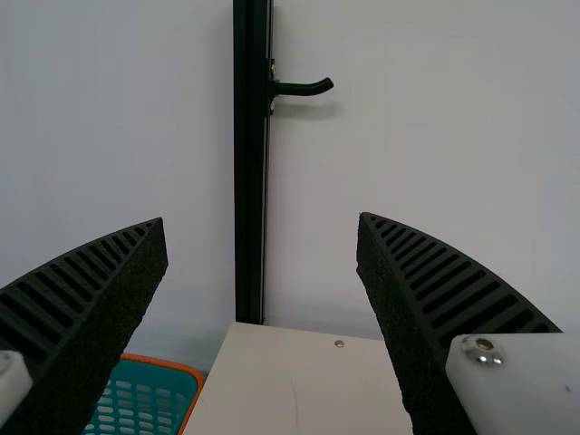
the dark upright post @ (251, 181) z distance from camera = 47.9 centimetres
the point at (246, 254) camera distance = 52.1 centimetres
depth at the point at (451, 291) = 8.5 centimetres
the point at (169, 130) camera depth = 51.4 centimetres
